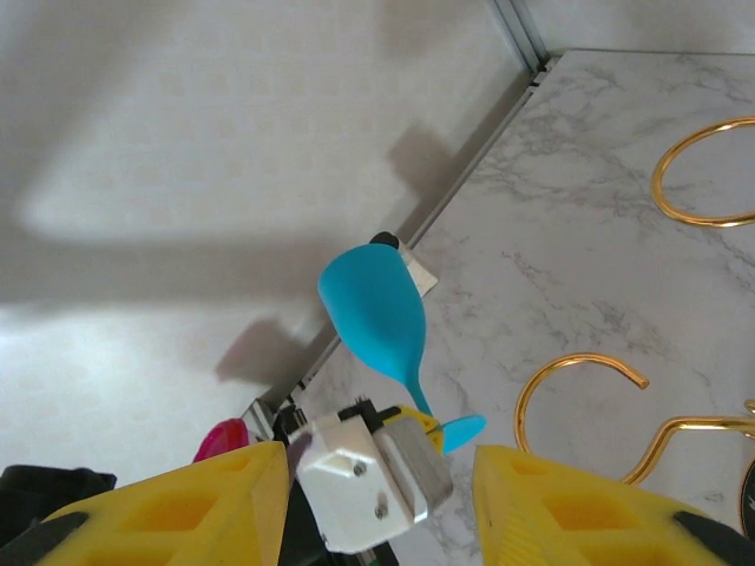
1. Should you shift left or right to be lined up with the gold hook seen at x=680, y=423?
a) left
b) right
b) right
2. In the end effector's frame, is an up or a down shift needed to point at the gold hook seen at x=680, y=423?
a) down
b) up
a) down
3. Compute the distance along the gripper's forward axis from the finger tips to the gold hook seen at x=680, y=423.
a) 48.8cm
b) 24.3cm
b) 24.3cm
